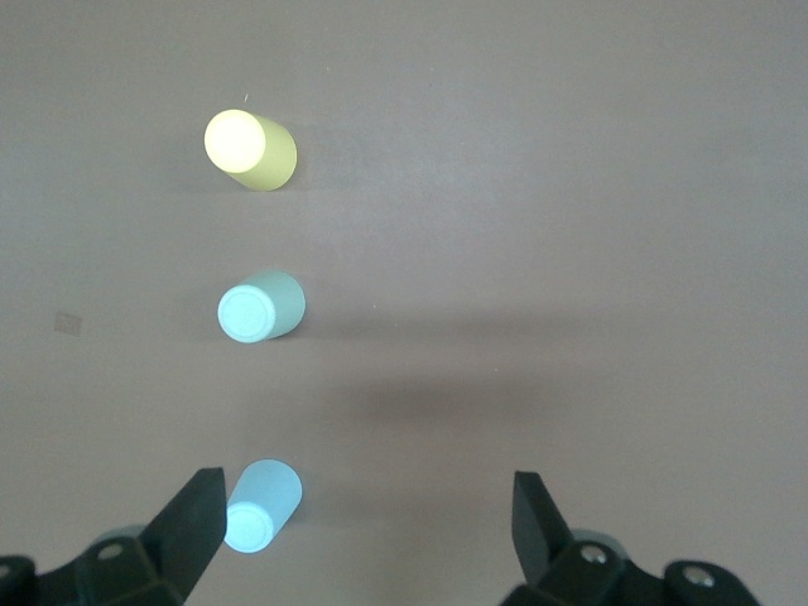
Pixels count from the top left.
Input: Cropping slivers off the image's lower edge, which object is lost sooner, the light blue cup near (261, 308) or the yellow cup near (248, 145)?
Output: The light blue cup
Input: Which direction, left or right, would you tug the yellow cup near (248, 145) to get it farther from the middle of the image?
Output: Left
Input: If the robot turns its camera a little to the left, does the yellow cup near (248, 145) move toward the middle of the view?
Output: Yes
